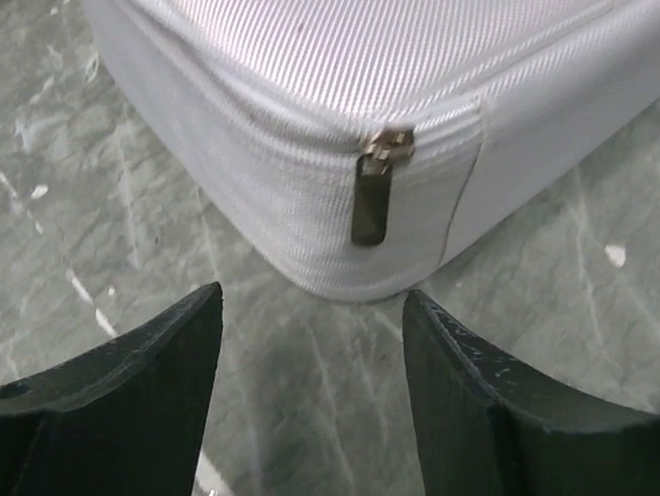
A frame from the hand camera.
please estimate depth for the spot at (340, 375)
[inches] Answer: 7.5 in
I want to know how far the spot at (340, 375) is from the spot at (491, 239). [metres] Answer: 0.085 m
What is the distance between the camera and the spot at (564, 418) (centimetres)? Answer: 6.4 cm
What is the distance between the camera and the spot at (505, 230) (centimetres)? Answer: 22.1 cm
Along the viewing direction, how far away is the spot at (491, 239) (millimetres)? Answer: 218 mm
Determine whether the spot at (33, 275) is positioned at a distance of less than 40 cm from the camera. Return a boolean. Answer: True
